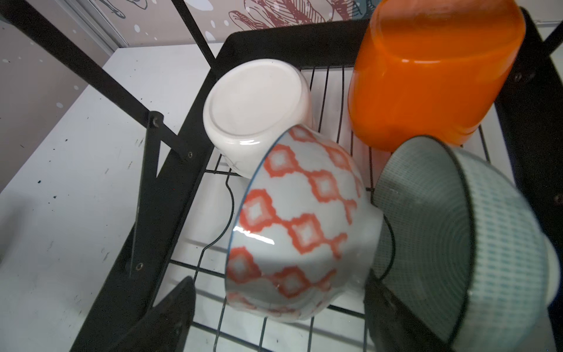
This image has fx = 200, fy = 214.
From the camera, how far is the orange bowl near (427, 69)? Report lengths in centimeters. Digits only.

12.4

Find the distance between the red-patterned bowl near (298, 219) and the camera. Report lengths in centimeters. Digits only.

8.1

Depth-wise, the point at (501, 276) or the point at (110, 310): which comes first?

point at (501, 276)

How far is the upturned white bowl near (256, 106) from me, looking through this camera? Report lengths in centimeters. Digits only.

17.3

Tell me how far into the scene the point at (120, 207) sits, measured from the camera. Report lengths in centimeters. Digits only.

25.9

